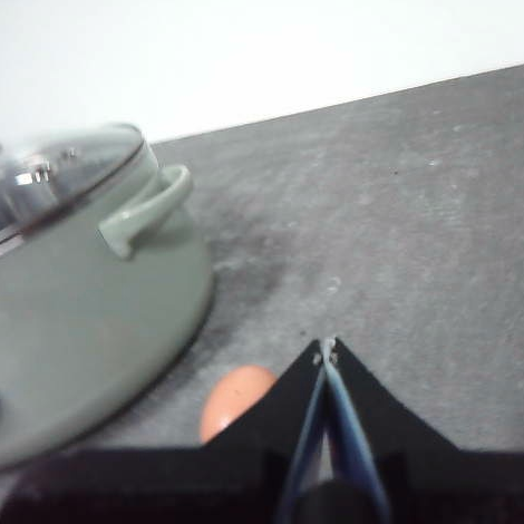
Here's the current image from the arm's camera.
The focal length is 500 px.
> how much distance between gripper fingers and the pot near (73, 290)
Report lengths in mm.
Something like 201 mm.
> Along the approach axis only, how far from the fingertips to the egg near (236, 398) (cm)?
About 10.2 cm along the axis.
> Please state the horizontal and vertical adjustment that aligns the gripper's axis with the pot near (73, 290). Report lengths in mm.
In the end effector's frame, pointing the fingers straight at the pot near (73, 290) calls for a shift of 139 mm left and 47 mm down.
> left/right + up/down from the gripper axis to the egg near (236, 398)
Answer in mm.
The gripper should go 46 mm left and 92 mm down.
